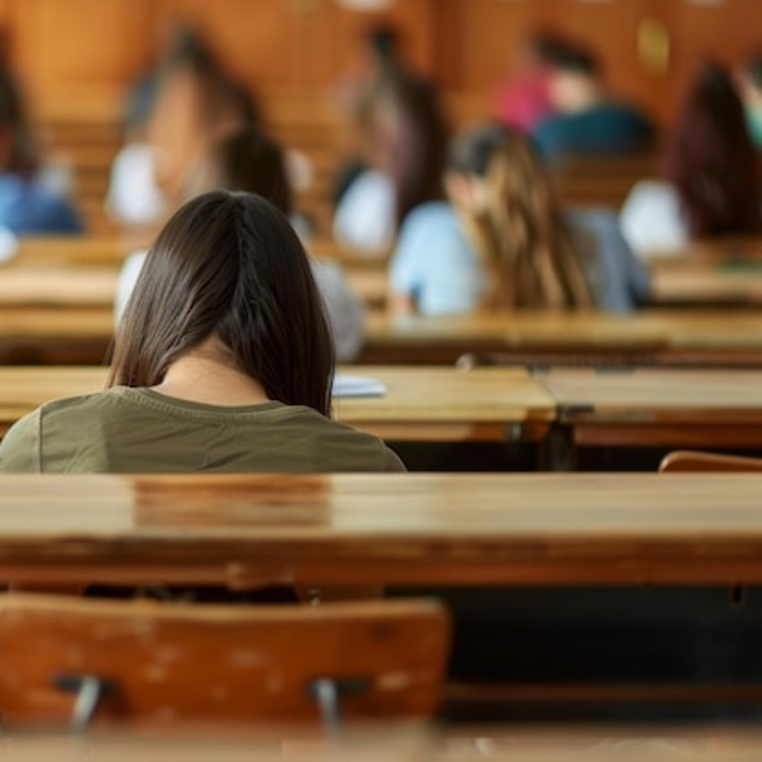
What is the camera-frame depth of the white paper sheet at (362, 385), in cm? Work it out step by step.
Edge pixels: (331, 388), (387, 388)
Real size across the view ≈ 9.7 cm
Size in the image = 387 - 331 = 56 px
Focal length ≈ 3420 px
Distance from the camera = focal length × real size / size in the image = 3420 × 9.7 / 56 = 592.4 cm
